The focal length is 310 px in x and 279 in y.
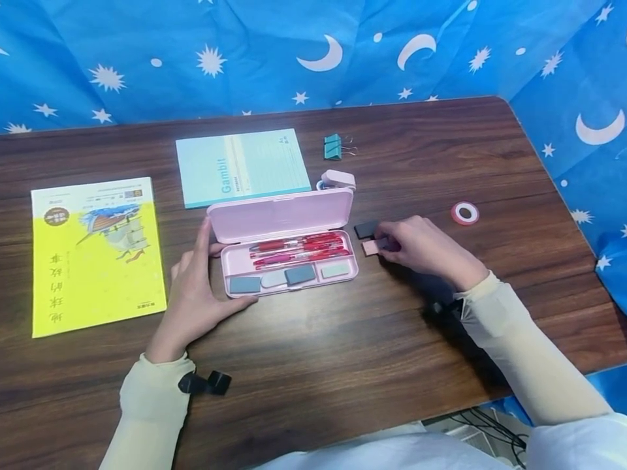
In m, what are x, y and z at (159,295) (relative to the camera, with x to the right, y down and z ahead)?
(-0.220, 0.096, 0.446)

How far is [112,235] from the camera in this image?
471 mm

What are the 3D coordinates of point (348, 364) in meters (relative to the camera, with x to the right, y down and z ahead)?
(0.050, 0.208, 0.451)

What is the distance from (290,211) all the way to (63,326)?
352 mm

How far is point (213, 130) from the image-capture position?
57.1 cm

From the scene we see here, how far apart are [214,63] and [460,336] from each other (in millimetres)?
595

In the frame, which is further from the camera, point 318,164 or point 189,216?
point 318,164

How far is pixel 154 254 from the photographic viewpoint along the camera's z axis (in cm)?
46.6

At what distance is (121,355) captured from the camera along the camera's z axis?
419 mm

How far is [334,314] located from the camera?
47.7cm

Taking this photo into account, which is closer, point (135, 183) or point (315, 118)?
point (135, 183)

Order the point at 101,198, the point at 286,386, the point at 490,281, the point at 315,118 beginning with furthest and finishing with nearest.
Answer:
the point at 315,118, the point at 101,198, the point at 286,386, the point at 490,281

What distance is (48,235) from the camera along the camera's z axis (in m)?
0.457

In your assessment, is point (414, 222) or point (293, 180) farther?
point (293, 180)

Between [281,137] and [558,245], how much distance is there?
1.772 ft

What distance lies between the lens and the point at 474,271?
0.394 m

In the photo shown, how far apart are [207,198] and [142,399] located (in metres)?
0.317

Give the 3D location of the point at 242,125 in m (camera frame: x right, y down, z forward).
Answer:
(-0.132, -0.226, 0.583)

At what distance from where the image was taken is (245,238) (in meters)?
0.476

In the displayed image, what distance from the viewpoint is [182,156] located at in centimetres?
53.5

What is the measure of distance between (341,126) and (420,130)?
0.521 ft

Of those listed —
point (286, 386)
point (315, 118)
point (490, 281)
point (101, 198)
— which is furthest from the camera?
point (315, 118)

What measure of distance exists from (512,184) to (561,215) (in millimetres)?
109
